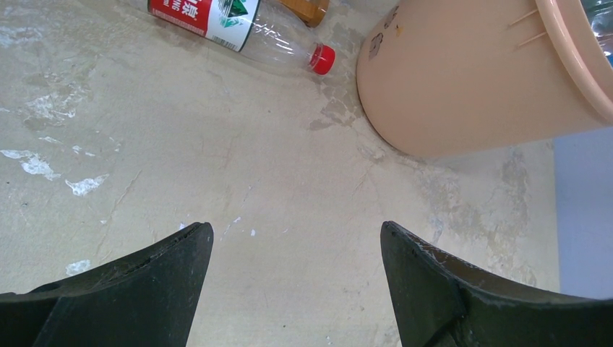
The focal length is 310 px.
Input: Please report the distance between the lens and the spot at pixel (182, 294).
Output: 0.113 m
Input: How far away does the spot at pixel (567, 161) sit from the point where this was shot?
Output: 0.653 m
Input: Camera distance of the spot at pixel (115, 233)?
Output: 0.271 m
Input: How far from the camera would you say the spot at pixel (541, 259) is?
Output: 0.578 m
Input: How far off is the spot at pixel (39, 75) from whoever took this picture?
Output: 0.261 m
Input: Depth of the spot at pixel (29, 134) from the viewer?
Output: 0.252 m
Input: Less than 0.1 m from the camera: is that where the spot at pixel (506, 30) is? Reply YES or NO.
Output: NO
